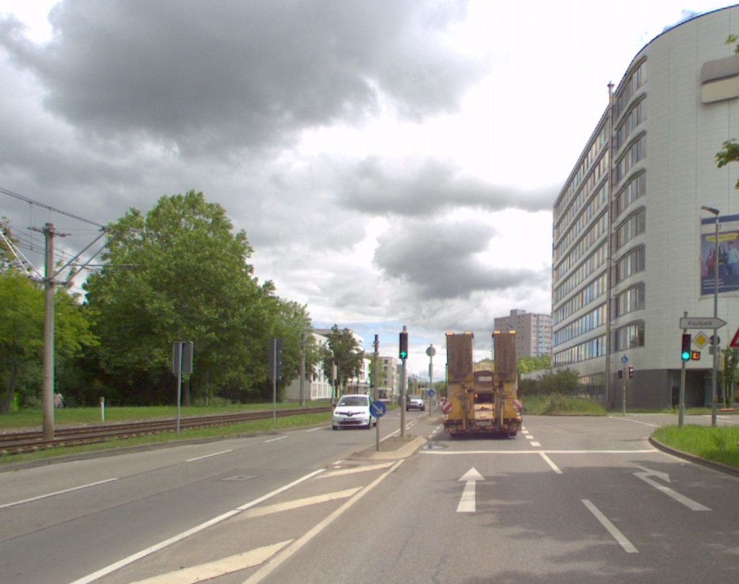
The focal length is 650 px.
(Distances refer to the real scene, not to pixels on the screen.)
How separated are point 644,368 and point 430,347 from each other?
24.2 meters

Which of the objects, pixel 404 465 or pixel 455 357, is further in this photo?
pixel 455 357

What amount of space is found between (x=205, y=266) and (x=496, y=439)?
37073mm

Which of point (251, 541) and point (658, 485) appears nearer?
point (251, 541)

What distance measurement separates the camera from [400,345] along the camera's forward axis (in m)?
20.1

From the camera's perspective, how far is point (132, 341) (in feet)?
181

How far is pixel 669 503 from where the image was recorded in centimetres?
788

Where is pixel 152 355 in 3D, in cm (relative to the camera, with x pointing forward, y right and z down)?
(5195, -1578, 502)

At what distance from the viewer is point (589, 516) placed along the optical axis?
7.24 m

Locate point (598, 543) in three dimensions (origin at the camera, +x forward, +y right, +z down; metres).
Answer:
(5.94, 2.30, 2.47)

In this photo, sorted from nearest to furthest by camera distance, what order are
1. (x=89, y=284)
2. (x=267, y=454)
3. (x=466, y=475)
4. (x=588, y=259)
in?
(x=466, y=475) < (x=267, y=454) < (x=89, y=284) < (x=588, y=259)

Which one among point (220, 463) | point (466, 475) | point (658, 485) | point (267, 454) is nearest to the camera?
point (658, 485)

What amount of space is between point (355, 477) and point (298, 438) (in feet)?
38.1

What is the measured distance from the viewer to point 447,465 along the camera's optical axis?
43.2ft

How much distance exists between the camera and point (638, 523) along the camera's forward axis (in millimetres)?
6763

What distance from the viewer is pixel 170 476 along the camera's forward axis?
1269 centimetres

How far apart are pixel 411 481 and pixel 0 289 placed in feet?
87.1

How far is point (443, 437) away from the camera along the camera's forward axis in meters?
21.6

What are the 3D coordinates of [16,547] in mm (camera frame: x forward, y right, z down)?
(6969, -3508, 2597)

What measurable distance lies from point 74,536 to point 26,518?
5.04 ft

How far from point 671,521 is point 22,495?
9.77 m

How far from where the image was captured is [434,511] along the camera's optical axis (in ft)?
26.1

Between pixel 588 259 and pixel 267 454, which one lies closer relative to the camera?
pixel 267 454
